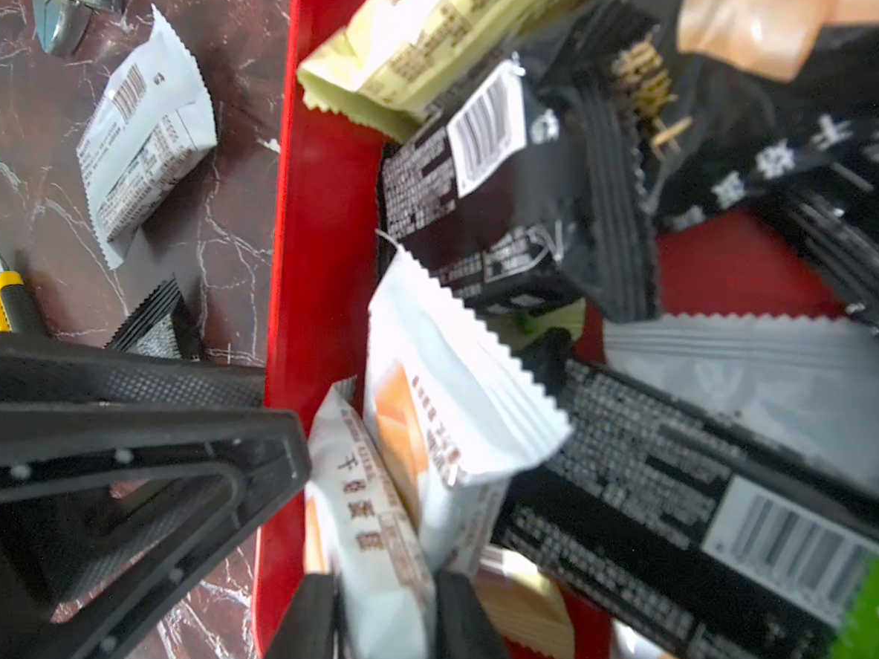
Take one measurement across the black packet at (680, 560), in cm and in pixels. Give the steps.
Real size ≈ 4.3 cm
Endpoints: (636, 630), (759, 437)
Size in the image = √((759 − 636)² + (630 − 437)²) = 229 px
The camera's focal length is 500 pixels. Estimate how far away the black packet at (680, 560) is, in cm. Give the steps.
Depth = focal length × real size / size in the image = 500 × 4.3 / 229 = 9.4 cm
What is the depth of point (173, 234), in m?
0.219
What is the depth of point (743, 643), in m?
0.089
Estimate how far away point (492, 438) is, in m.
0.085
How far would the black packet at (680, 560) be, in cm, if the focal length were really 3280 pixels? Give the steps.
Depth = focal length × real size / size in the image = 3280 × 4.3 / 229 = 61.6 cm
